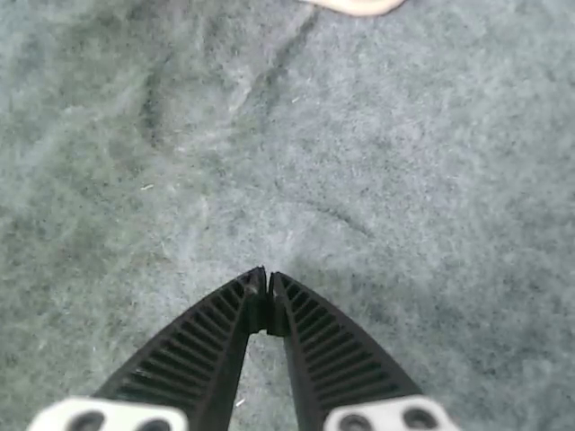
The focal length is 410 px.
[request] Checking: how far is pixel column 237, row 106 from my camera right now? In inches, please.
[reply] Approx. 6.0 inches.
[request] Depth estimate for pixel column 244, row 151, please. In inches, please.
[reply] Approx. 5.8 inches.
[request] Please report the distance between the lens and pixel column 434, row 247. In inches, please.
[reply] Approx. 5.2 inches.
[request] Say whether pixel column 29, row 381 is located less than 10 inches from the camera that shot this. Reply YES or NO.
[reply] YES.
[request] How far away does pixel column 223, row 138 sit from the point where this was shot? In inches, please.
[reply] Approx. 5.9 inches.
